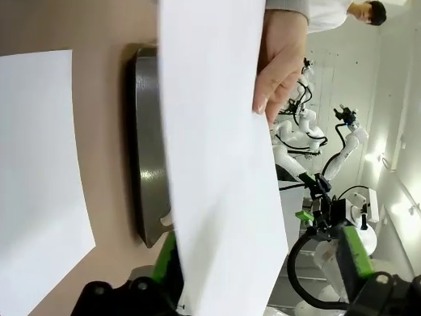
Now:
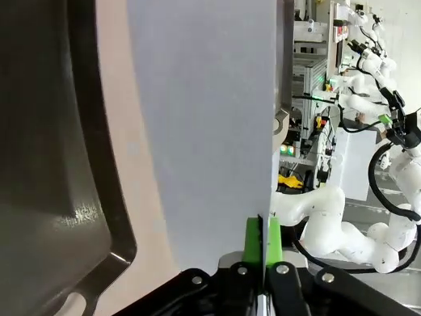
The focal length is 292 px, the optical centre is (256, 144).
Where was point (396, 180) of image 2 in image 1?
[321, 269]
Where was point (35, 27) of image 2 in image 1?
out of view
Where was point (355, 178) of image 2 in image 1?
[285, 231]
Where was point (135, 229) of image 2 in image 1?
out of view
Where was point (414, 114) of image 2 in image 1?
[343, 201]
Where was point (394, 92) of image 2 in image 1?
[317, 176]
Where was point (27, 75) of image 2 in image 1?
out of view
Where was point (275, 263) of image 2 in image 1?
on the gripper
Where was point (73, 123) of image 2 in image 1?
out of view
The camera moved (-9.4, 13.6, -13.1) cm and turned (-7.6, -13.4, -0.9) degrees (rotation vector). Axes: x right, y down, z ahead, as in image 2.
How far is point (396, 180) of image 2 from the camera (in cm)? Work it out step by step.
In image 1: (321, 269)
Lens distortion: too large to triangulate
Depth: about 82.9 cm
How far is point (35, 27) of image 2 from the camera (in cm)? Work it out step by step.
In image 1: out of view, so can't triangulate
Depth: about 19.1 cm
